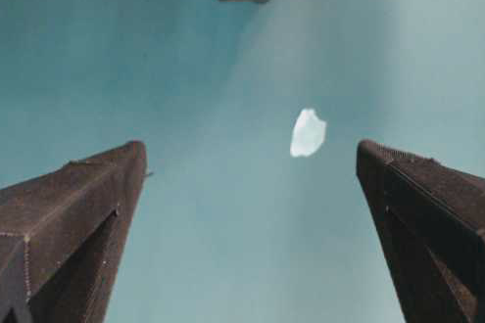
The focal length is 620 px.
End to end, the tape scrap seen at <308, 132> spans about 1.8 centimeters.
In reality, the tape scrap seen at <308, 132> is 1.3 centimeters wide.
